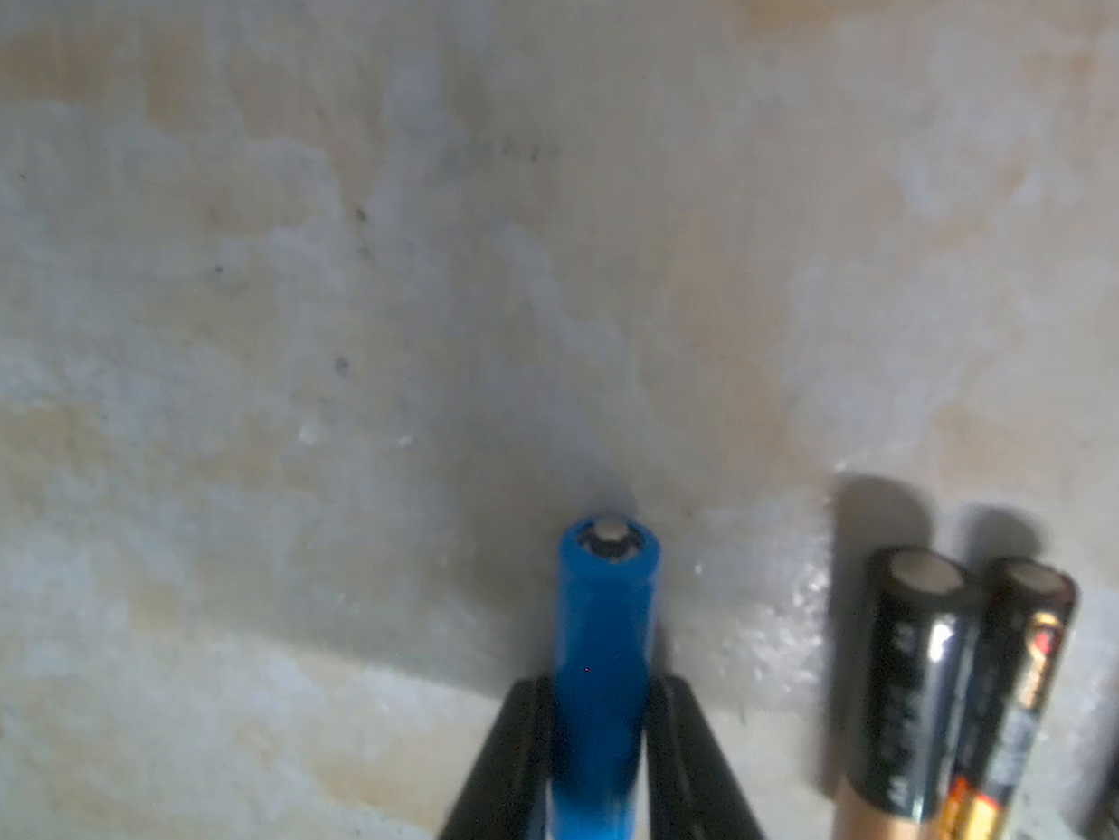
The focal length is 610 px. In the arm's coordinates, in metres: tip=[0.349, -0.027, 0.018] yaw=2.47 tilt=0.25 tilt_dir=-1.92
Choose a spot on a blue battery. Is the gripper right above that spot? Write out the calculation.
Blue battery: at (604, 663)
Spot straight below the gripper: (615, 706)
Error right in the image: about -0.001 m
Error up in the image: about 0.017 m
Image right, in the arm's axes = (cos(yaw), sin(yaw)) = (cos(2.47), sin(2.47)) = (-0.783, 0.622)
Image up, in the arm's axes = (-sin(yaw), cos(yaw)) = (-0.622, -0.783)
Move = error right * image right + error up * image up = -0.001 * (-0.783, 0.622) + 0.017 * (-0.622, -0.783) = (-0.010, -0.014) m
Goal = tip + move = (0.349, -0.027) + (-0.010, -0.014) = (0.339, -0.041) m
Distance to move = sqrt((-0.010)^2 + (-0.014)^2) = 0.017 m
Lined up (within 0.02 m)? 0.017 < 0.02, so yes
